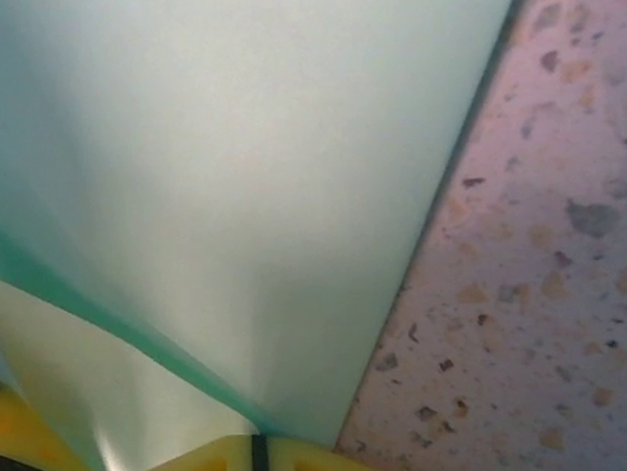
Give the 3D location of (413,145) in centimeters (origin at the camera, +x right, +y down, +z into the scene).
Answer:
(1.1, -1.0, 6.9)

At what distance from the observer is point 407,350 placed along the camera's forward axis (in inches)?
3.01

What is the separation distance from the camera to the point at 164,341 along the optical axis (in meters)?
0.10

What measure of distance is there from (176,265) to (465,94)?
50 millimetres

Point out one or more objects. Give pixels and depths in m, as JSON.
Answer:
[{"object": "thin pale mint-green paper sheet", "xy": [220, 104], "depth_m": 0.080}]

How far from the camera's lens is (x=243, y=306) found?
8.8 cm

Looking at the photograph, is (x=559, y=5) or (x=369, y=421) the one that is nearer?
(x=559, y=5)

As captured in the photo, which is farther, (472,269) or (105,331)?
(105,331)

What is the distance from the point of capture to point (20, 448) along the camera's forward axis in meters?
0.10

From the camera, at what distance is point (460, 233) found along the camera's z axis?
0.07 m

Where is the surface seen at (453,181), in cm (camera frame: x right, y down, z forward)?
(1.5, -0.6, 6.8)

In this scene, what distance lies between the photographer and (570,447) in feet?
0.23

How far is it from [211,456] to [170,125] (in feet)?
0.15

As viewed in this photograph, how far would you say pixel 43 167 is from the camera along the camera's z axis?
102 mm

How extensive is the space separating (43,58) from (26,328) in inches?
2.12

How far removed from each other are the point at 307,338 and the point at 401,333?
14 millimetres

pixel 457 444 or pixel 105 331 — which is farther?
pixel 105 331

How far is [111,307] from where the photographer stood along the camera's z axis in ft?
0.34
